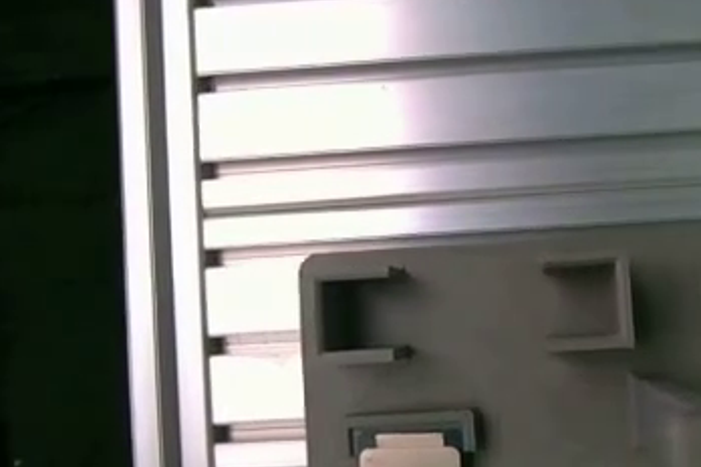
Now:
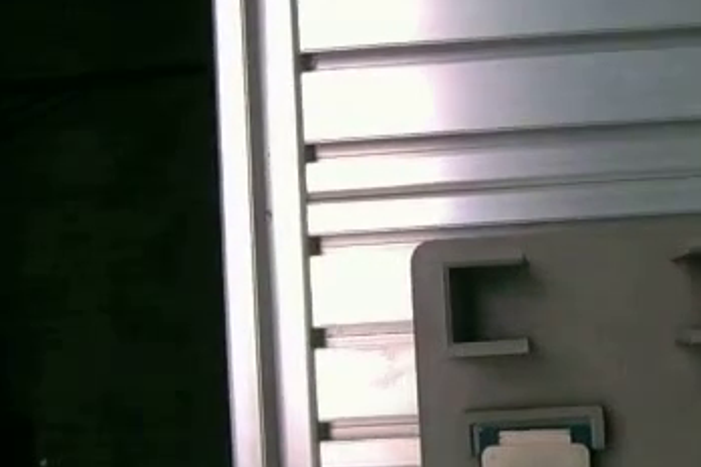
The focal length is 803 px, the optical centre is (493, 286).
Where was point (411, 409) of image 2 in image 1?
[301, 413]
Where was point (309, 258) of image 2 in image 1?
[205, 270]
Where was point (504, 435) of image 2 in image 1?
[381, 438]
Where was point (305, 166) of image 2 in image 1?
[201, 183]
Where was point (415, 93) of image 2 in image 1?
[307, 113]
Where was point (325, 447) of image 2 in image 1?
[221, 450]
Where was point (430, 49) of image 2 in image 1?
[321, 71]
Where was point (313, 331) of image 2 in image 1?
[209, 339]
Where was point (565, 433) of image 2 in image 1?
[438, 437]
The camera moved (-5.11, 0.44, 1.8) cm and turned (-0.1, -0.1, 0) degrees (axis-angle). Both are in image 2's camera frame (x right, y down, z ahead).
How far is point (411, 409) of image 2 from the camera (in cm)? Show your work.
Match in image 1: (301, 413)
Lens distortion: small
Corrected for the turn = (301, 413) rotated by (0.1, 0.1, 0) degrees = (303, 412)
Disparity in x = 303 - 411 = -108 px
Pixels from centre = 303 - 493 = -190 px
Depth = (focal length × move right - pixels from centre × move ahead) / disparity = (803 × (-5.11) - (-190) × 1.8) / (-108) = (-4103.33 - (-342)) / (-108) = -3761.33 / (-108) = 34.8 cm
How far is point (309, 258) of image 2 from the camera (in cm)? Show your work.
Match in image 1: (205, 270)
Lens distortion: small
Corrected for the turn = (205, 270) rotated by (0.1, 0.1, 0) degrees = (207, 269)
Disparity in x = 207 - 309 = -102 px
Pixels from centre = 207 - 493 = -286 px
Depth = (focal length × move right - pixels from centre × move ahead) / disparity = (803 × (-5.11) - (-286) × 1.8) / (-102) = (-4103.33 - (-514.8)) / (-102) = -3588.53 / (-102) = 35.2 cm
